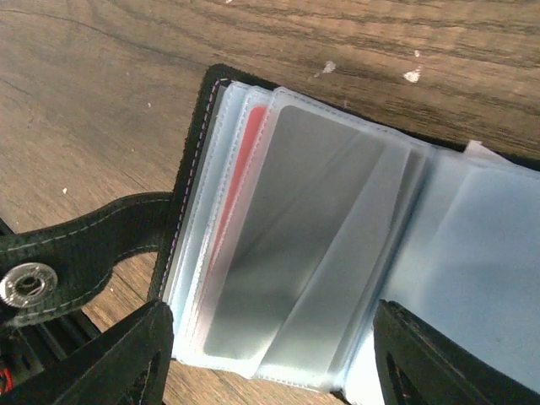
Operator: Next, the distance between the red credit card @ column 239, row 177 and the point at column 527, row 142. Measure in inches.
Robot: Approximately 3.5 in.
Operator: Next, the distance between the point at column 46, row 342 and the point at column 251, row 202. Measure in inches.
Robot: Approximately 10.1 in.
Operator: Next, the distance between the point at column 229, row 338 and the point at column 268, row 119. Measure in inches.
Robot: Approximately 2.8 in.
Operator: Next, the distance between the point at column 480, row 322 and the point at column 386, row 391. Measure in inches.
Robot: Approximately 1.4 in.
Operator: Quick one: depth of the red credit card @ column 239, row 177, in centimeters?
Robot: Approximately 9.4 cm.
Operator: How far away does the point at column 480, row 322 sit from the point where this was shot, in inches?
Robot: Approximately 3.9 in.
